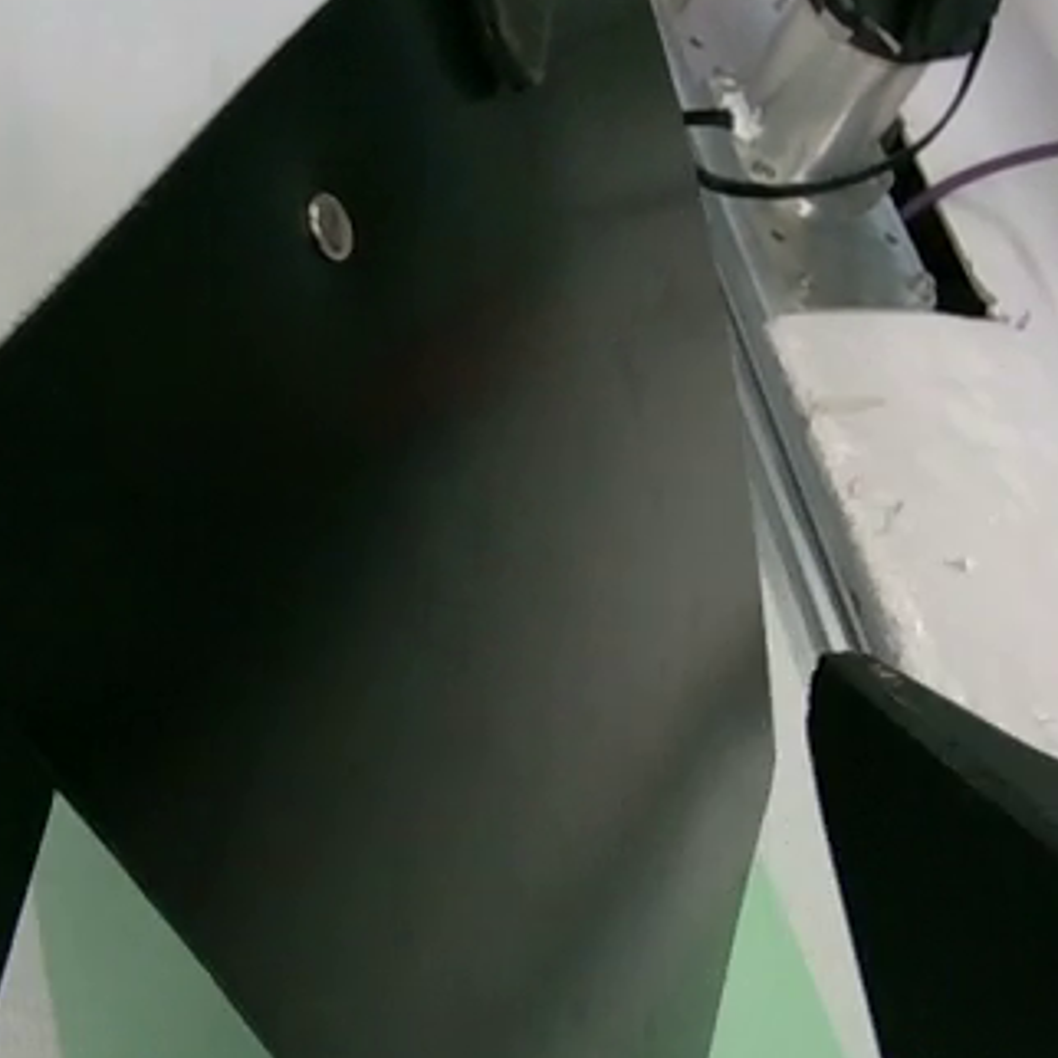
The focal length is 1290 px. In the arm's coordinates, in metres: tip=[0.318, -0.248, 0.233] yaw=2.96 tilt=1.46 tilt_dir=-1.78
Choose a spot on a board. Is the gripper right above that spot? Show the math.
Board: at (376, 563)
Spot straight below the gripper: (415, 714)
Gap right in the image ≈ -0.008 m
Gap up in the image ≈ 0.013 m
Image right, in the arm's axes = (cos(yaw), sin(yaw)) = (cos(2.96), sin(2.96)) = (-0.984, 0.181)
Image up, in the arm's axes = (-sin(yaw), cos(yaw)) = (-0.181, -0.984)
Move = gap right · image right + gap up · image up = -0.008 · (-0.984, 0.181) + 0.013 · (-0.181, -0.984) = (0.006, -0.014) m
Target = tip + move = (0.318, -0.248) + (0.006, -0.014) = (0.324, -0.262) m
Distance to move = √(0.006² + (-0.014)²) = 0.015 m
Lined up (within 0.02 m)? 0.015 < 0.02, so yes
